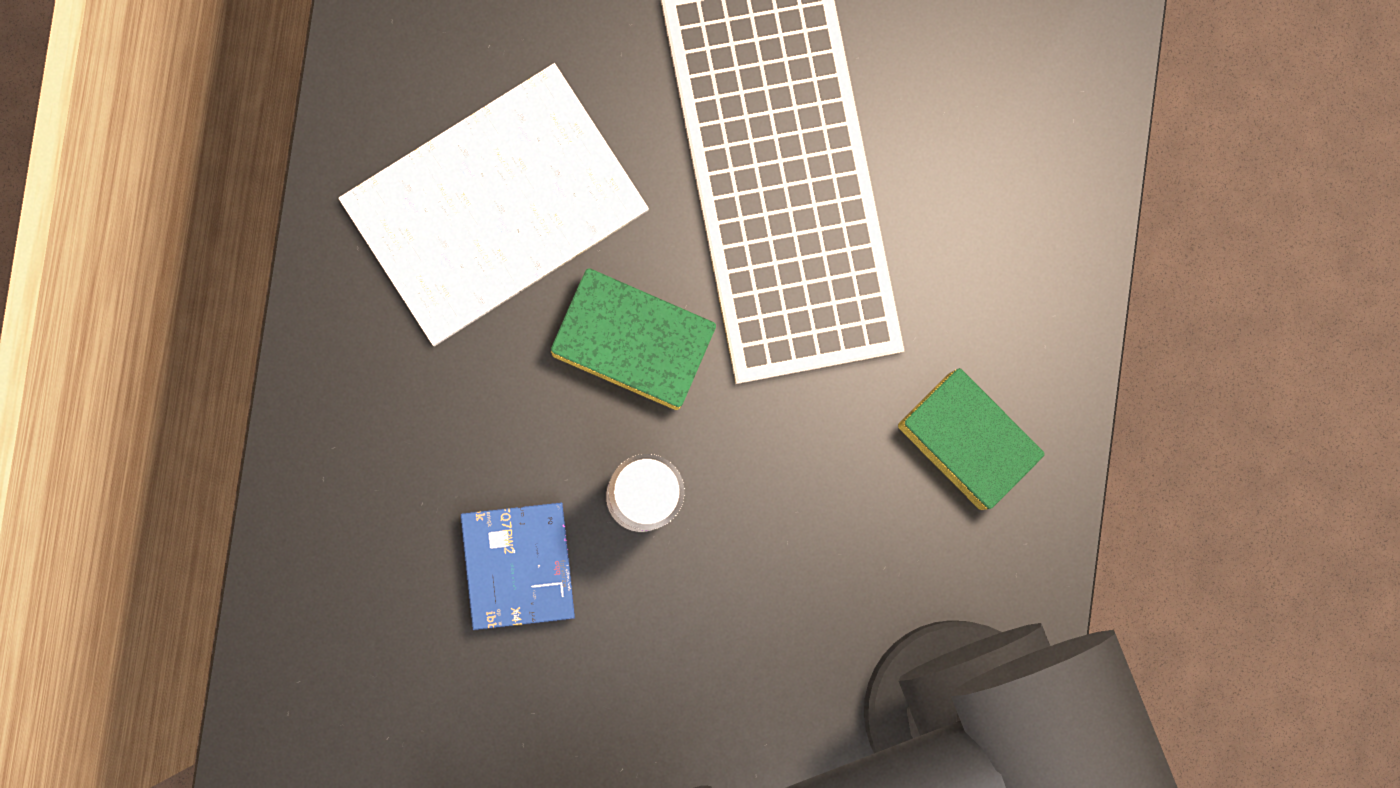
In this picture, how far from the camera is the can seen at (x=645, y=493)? 5.3 feet.
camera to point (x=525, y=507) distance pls 5.6 feet.
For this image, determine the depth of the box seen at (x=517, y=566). 5.6 feet.
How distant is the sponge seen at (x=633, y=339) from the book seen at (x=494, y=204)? 0.5 feet.
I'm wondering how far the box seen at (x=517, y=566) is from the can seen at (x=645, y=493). 0.5 feet.
